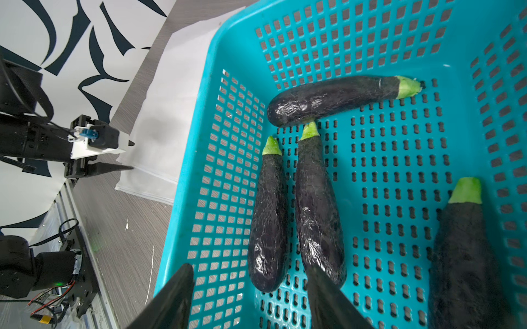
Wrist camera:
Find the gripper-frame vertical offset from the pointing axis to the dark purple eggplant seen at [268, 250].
2.3in down.
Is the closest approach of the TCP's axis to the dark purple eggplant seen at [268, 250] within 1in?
No.
